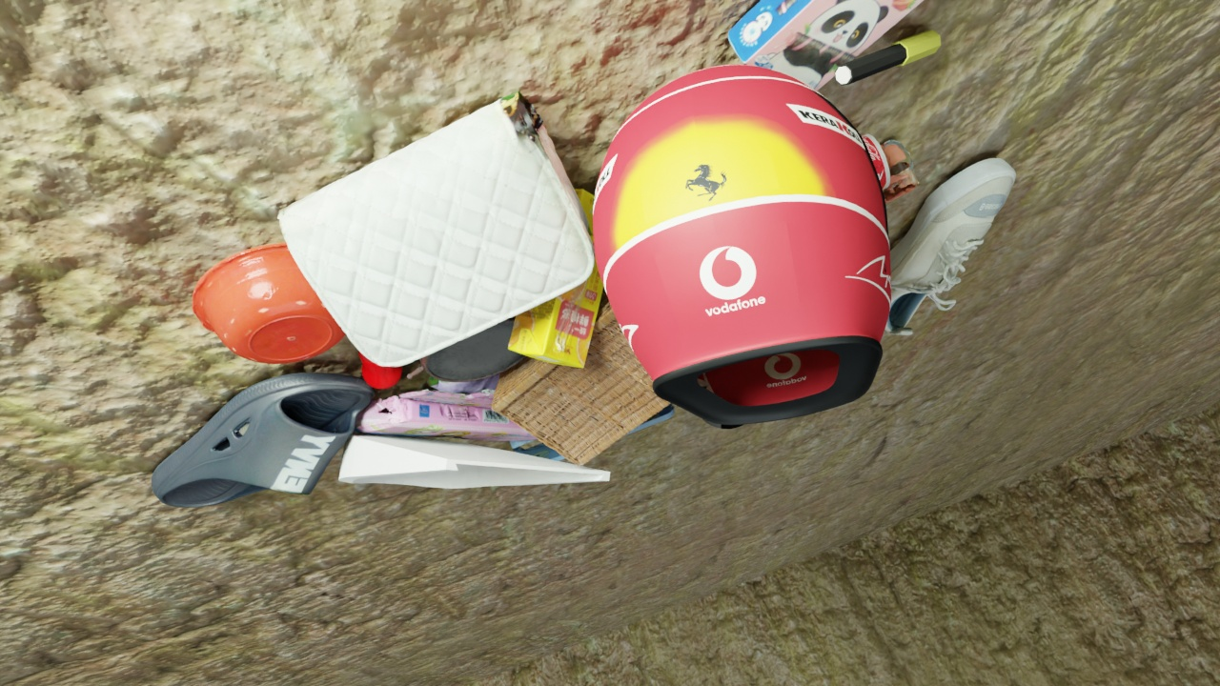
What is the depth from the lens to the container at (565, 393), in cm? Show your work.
Opposite edges: (495, 410), (618, 325)
Physical size across the view ≈ 13.8 cm
Apparent size = √((618 − 495)² + (410 − 325)²) = 150 px
Focal length ≈ 870 px
Depth = focal length × physical size / apparent size = 870 × 13.8 / 150 = 80.0 cm
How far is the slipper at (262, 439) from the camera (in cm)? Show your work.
Opposite edges: (152, 489), (373, 394)
Physical size across the view ≈ 23.1 cm
Apparent size = √((373 − 152)² + (489 − 394)²) = 241 px
Depth = focal length × physical size / apparent size = 870 × 23.1 / 241 = 83.4 cm
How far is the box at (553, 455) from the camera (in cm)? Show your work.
Opposite edges: (511, 449), (674, 412)
Physical size across the view ≈ 20.8 cm
Apparent size = √((674 − 511)² + (449 − 412)²) = 167 px
Depth = focal length × physical size / apparent size = 870 × 20.8 / 167 = 108.4 cm
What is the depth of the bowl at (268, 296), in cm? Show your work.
Opposite edges: (227, 258), (296, 362)
Physical size across the view ≈ 9.8 cm
Apparent size = √((296 − 227)² + (362 − 258)²) = 125 px
Depth = focal length × physical size / apparent size = 870 × 9.8 / 125 = 68.2 cm
